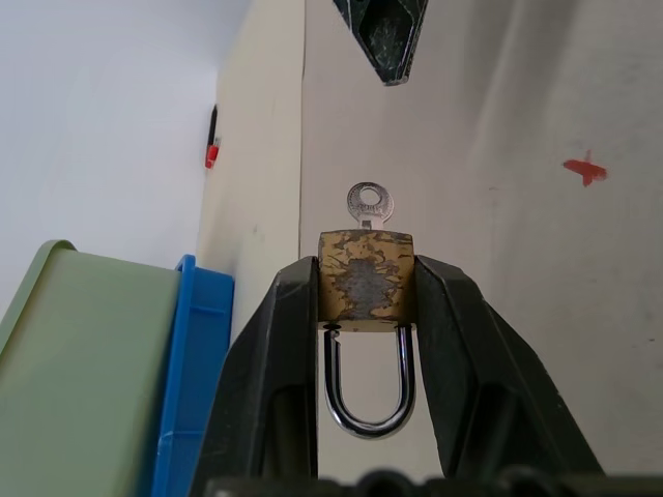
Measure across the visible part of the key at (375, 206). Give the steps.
True size ≈ 1.2 cm
Endpoints: (347, 206), (393, 206)
Apparent size = 393 − 347 = 46 px
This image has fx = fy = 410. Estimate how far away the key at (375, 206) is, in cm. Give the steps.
Depth = focal length × true size ÷ apparent size = 410 × 1.2 ÷ 46 = 10.7 cm
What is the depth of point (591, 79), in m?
0.142
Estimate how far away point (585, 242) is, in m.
0.133
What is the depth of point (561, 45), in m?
0.155
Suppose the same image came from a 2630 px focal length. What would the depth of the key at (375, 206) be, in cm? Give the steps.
Depth = focal length × true size ÷ apparent size = 2630 × 1.2 ÷ 46 = 68.6 cm
